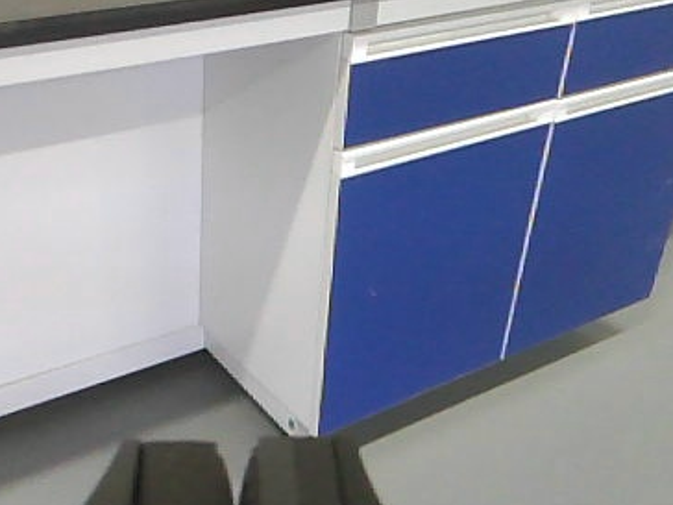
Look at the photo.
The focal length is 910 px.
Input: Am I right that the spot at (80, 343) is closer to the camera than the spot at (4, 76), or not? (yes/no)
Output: No.
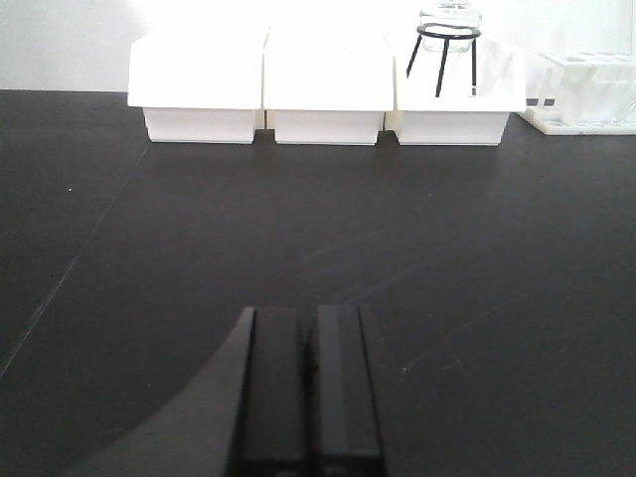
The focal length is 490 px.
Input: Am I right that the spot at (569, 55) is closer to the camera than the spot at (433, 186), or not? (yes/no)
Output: No.
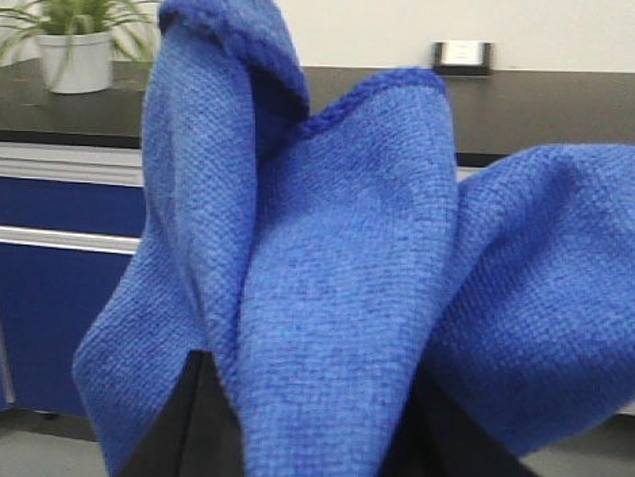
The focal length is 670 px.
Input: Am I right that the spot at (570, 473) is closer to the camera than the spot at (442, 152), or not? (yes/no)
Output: No.
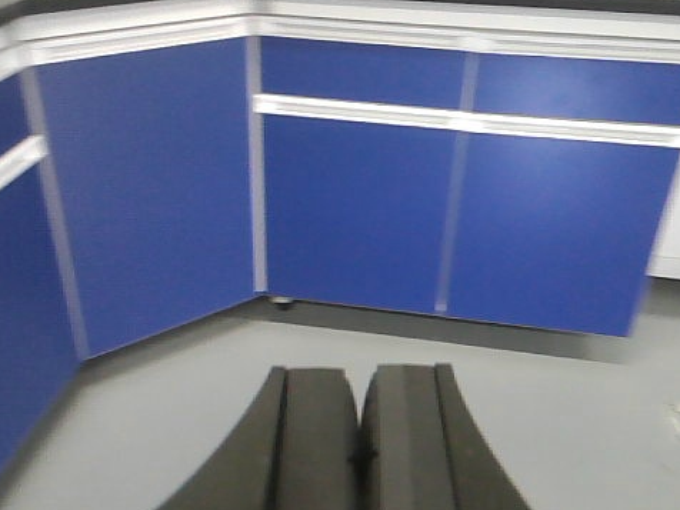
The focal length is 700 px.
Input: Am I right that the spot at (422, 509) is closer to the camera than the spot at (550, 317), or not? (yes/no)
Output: Yes.
